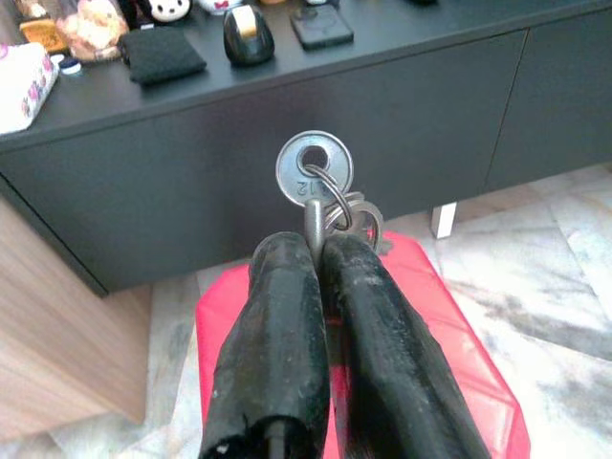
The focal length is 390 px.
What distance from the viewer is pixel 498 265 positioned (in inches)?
36.94

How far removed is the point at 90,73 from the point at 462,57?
57.4 centimetres

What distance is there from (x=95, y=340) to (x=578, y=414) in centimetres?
88.6

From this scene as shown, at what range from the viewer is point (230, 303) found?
423 millimetres

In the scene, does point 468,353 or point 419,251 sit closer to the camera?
point 468,353

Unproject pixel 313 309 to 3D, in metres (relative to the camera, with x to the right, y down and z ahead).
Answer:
(0.001, 0.013, 0.061)

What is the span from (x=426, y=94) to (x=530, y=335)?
56.7 cm

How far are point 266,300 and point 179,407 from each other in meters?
0.865

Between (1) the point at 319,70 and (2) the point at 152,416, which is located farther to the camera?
(2) the point at 152,416

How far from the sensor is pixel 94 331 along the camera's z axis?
0.693 metres

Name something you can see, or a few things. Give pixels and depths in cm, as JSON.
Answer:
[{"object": "keys", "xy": [318, 181], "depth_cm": 10.8}]

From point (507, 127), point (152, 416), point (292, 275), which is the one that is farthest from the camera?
point (152, 416)

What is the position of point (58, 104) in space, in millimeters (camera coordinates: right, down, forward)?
(-349, -171, 545)

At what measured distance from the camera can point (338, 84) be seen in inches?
21.63

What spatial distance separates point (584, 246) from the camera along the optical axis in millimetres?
941

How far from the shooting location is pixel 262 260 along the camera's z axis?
0.075 metres

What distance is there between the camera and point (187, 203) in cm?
63.1

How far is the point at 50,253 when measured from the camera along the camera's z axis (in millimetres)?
630
